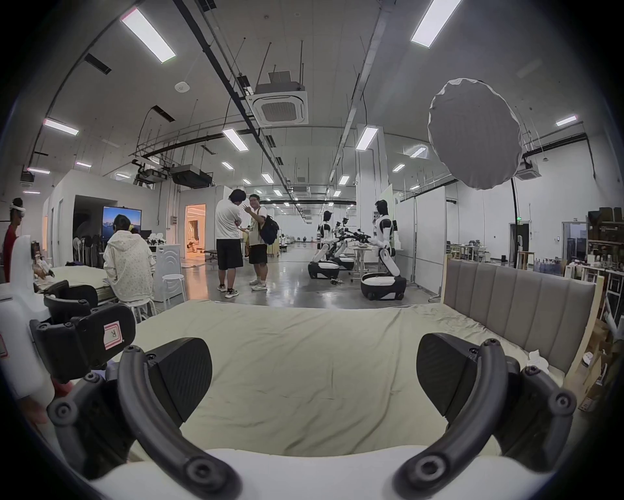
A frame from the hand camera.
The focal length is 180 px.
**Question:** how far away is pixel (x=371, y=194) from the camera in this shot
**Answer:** Somewhere near 626.5 centimetres.

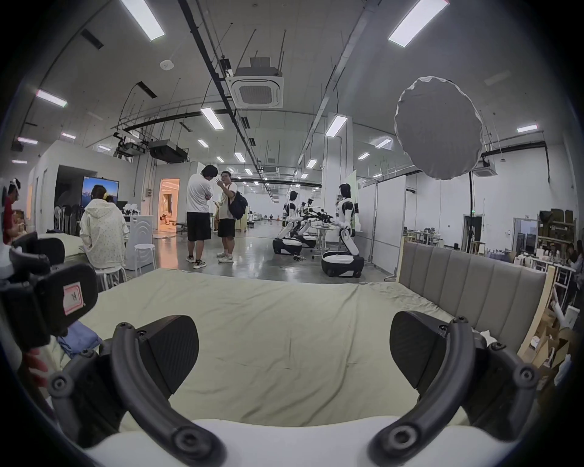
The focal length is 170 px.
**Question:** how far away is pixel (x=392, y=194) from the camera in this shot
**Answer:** Somewhere near 279.9 centimetres.

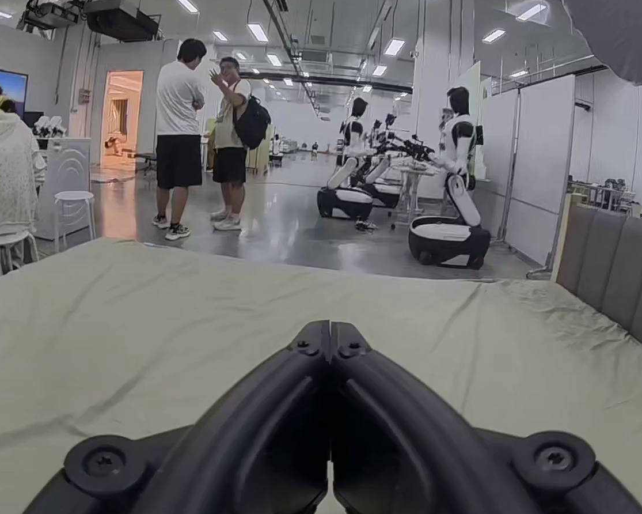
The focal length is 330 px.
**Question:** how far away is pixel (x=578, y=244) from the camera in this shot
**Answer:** Somewhere near 104.0 centimetres.

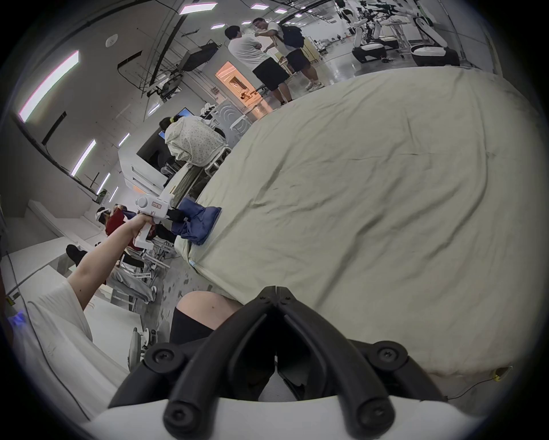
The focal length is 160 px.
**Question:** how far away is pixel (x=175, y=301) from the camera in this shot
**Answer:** Somewhere near 152.6 centimetres.

